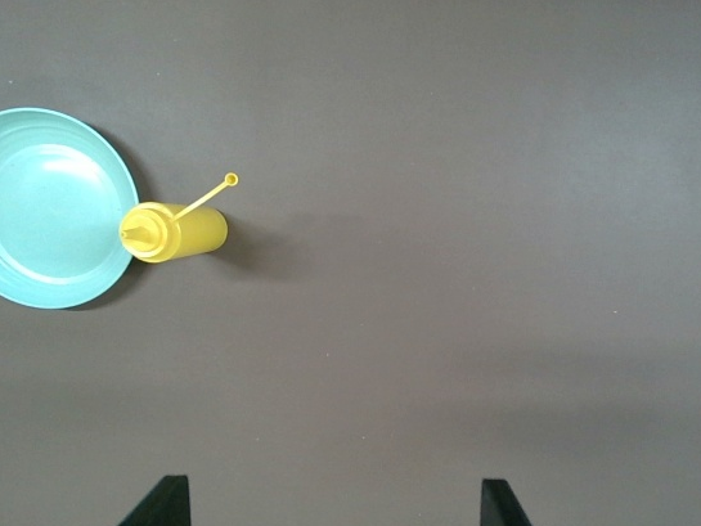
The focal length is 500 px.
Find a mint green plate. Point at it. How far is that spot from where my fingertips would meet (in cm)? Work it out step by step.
Where the fingertips would meet: pixel (339, 489), depth ≈ 16.4 cm
Mint green plate: pixel (48, 190), depth ≈ 51.2 cm
Ahead = object depth − fingertip depth = 51.2 − 16.4 = 34.8 cm
Right of the fingertips ≈ -32.6 cm
Down from the fingertips ≈ -18.2 cm
Distance = √(ahead² + right² + down²) = √(34.8² + (-32.6)² + (-18.2)²) = 51.0 cm
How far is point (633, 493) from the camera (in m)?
0.587
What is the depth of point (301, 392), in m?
0.559
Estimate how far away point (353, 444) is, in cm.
57.1
